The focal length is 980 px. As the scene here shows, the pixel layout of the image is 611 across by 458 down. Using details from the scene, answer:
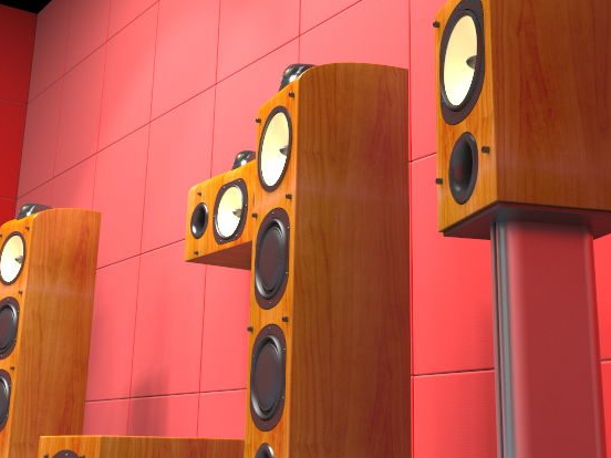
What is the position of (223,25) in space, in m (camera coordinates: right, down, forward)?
(-0.28, -0.68, 3.27)

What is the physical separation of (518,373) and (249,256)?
1.43 meters

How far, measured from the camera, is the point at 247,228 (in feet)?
8.10

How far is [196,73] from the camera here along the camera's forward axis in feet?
11.1

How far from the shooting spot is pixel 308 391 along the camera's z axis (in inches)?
65.1

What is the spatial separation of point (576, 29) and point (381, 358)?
680 millimetres

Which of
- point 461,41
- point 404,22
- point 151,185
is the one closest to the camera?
point 461,41

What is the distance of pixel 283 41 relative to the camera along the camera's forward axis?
2914mm

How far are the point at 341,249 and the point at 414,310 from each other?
57 cm

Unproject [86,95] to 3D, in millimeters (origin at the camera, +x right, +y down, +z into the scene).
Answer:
(-952, -581, 4267)

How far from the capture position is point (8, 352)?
9.46 feet

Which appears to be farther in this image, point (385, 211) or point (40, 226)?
point (40, 226)

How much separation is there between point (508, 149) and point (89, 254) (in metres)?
2.01

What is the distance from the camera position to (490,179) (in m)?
1.26

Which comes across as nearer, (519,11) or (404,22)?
(519,11)

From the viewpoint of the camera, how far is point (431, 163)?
2.27m

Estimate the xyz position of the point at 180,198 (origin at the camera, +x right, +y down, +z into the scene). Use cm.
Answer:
(-42, -10, 334)

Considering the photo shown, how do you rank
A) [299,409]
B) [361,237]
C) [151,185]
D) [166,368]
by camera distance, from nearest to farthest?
[299,409] < [361,237] < [166,368] < [151,185]

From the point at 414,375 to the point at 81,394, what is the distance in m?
1.18

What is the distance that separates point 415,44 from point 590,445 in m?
1.32

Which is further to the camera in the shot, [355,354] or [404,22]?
[404,22]

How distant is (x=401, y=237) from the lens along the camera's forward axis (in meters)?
1.78

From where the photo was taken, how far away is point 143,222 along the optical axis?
11.7ft
